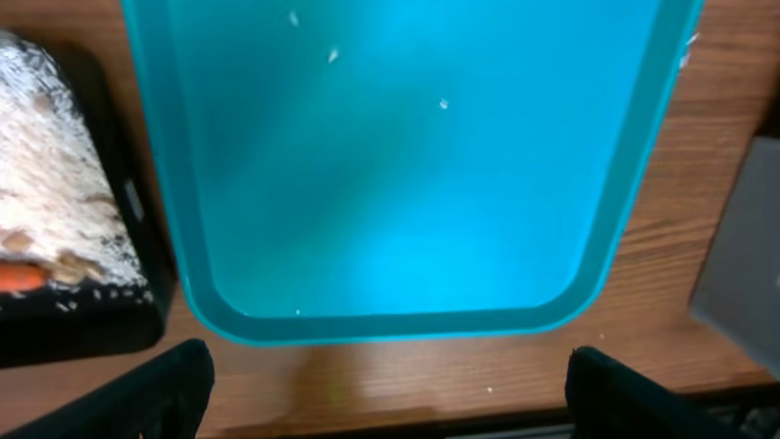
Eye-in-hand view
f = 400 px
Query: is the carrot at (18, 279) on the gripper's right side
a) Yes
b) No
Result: b)
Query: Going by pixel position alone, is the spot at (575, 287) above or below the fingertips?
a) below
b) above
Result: b)
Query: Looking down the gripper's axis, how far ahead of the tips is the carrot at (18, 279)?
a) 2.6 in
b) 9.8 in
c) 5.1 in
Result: c)
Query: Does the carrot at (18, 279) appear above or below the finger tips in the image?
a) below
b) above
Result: b)
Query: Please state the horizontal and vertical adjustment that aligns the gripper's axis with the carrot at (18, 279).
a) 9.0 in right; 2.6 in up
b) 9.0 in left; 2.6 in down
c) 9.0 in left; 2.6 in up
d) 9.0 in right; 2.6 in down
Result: b)
